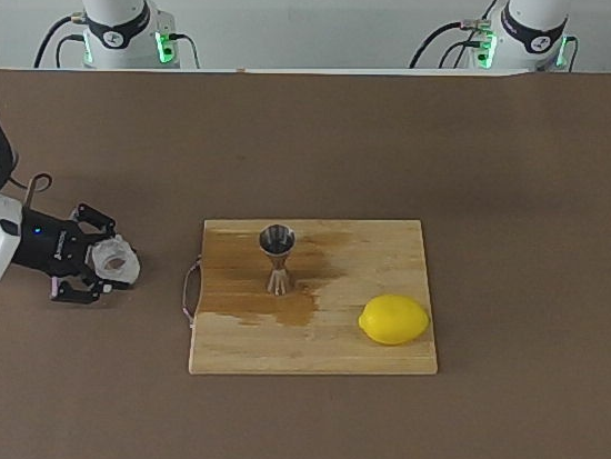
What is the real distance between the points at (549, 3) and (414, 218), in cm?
49.7
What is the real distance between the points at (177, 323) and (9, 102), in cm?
54.4
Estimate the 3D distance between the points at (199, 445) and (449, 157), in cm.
60.0
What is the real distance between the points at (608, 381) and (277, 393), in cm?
44.0
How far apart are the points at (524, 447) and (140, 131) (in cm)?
76.9
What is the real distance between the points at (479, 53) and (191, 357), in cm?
89.2
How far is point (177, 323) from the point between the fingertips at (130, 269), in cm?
11.5
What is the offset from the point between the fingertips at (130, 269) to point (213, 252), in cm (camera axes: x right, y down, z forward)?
12.1, -2.4, 0.4
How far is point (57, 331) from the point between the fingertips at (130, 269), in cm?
13.0
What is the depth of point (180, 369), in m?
0.913
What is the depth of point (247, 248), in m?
1.001
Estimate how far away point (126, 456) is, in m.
0.845
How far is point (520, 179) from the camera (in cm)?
111.2
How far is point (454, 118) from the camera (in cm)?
119.1
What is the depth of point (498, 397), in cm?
89.7
